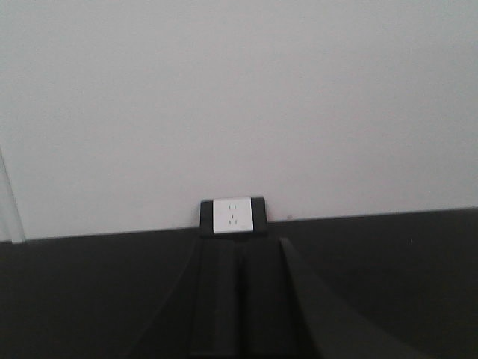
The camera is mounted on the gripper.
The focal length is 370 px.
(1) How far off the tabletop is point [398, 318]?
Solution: Its height is 0 millimetres.
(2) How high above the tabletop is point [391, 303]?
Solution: Its height is 0 millimetres.
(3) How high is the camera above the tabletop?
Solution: It's 407 millimetres up.
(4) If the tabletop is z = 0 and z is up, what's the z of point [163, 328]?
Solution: It's 351 millimetres up.
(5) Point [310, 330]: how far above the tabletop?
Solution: It's 353 millimetres up.
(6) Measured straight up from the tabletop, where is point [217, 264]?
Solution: Its height is 348 millimetres.
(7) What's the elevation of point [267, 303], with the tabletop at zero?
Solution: It's 346 millimetres up.
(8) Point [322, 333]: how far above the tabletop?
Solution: Its height is 353 millimetres.
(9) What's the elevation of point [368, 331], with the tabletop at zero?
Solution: It's 351 millimetres up.
